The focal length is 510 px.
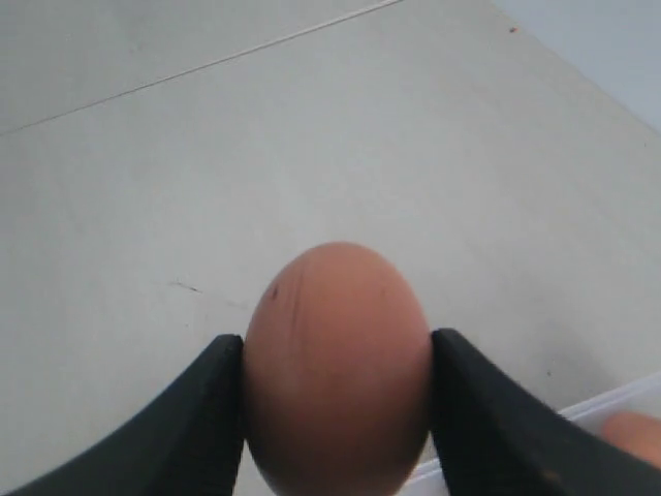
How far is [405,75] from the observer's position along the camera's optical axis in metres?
0.534

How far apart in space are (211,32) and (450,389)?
0.582 m

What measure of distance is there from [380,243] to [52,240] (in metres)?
0.275

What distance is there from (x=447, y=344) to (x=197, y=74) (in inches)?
20.15

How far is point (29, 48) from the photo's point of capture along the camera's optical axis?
596 millimetres

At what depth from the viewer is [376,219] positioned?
42.7 cm

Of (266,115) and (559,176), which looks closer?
(559,176)

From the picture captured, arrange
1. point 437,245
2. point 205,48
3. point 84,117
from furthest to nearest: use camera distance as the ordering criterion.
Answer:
point 205,48
point 84,117
point 437,245

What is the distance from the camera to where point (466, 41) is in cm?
56.2

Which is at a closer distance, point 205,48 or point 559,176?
point 559,176

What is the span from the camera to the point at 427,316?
373mm

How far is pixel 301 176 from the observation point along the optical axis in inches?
18.09

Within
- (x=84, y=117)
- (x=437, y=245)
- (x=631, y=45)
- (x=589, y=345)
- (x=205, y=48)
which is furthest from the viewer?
(x=205, y=48)

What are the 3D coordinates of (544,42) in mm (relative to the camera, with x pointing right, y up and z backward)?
(230, 196, -546)

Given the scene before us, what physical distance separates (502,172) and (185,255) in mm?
281

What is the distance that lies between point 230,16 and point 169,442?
61.7 cm

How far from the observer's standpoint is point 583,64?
1.673 feet

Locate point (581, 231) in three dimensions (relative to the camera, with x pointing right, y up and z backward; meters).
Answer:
(0.203, -0.004, -0.410)

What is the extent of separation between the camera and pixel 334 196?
443mm

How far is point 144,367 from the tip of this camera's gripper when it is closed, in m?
0.282

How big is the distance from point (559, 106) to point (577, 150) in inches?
2.28

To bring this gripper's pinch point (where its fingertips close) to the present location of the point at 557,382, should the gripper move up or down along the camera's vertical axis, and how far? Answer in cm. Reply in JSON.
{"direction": "down", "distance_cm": 7.0}

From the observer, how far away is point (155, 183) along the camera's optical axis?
463 millimetres

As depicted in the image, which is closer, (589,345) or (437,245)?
(589,345)

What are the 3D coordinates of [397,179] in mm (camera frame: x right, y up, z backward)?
(61, 42, -451)

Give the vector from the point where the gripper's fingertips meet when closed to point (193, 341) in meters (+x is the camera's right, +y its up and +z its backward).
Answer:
(-0.099, -0.049, -0.250)

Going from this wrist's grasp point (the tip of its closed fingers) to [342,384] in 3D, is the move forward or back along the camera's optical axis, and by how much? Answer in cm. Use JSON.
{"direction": "back", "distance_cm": 2.7}
